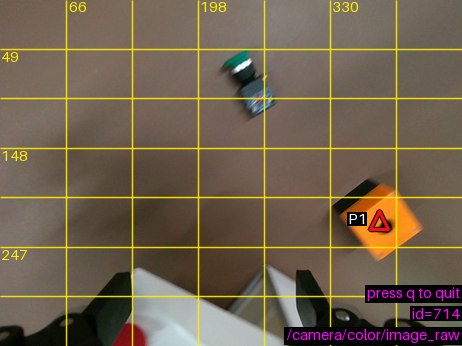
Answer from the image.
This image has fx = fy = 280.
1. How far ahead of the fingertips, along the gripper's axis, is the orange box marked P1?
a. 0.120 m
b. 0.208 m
b. 0.208 m
